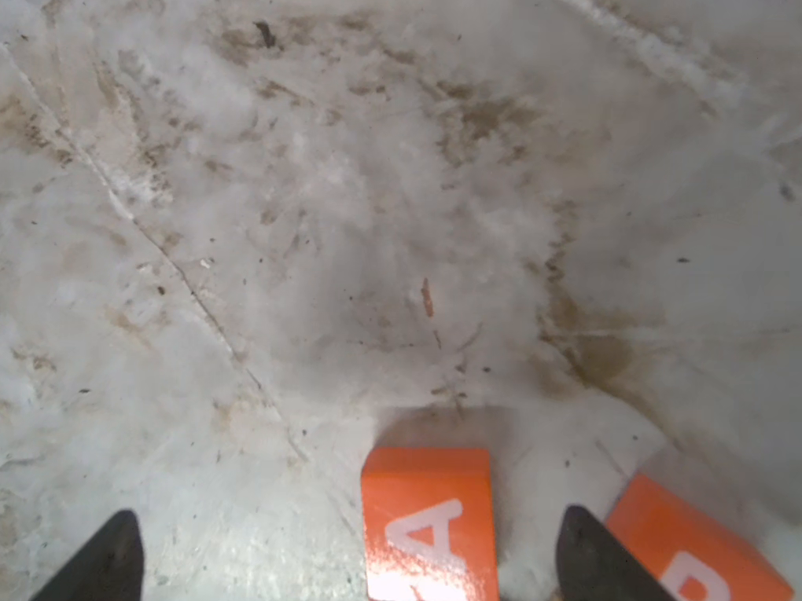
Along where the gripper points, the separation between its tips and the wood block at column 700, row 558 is 0.7 centimetres.
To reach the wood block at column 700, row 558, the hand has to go right.
